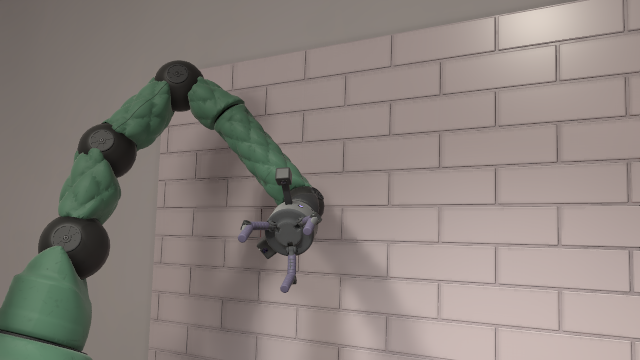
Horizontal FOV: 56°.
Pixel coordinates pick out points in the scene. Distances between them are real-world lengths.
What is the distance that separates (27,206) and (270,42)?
43.55 inches

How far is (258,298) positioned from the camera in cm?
148.3

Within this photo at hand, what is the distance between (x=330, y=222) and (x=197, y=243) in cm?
41.9

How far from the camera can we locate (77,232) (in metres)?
1.019

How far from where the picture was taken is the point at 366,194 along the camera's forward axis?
4.412ft

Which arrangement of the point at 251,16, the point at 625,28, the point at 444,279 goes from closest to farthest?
the point at 625,28
the point at 444,279
the point at 251,16

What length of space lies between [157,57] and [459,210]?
103.2cm

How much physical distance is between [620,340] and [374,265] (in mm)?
491

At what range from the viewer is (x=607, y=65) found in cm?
109.9

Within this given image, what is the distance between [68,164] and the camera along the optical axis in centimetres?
196.7

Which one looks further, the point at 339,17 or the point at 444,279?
the point at 339,17

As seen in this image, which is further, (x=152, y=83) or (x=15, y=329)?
(x=152, y=83)

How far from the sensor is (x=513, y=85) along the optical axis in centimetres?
119.0

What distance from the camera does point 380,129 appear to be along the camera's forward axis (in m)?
1.342

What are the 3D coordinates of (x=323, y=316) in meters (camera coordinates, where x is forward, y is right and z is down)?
(1.373, 0.008, 0.309)

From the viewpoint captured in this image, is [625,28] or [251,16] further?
[251,16]

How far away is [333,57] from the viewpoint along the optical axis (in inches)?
56.35

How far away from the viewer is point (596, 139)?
1.096 m

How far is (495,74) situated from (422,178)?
25.5cm

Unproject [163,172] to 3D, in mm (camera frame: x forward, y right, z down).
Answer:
(1710, -441, -21)

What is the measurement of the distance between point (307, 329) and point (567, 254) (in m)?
0.597

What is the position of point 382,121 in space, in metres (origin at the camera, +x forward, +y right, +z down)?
(1.342, 0.138, -0.129)

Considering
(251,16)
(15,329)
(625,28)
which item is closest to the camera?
(15,329)
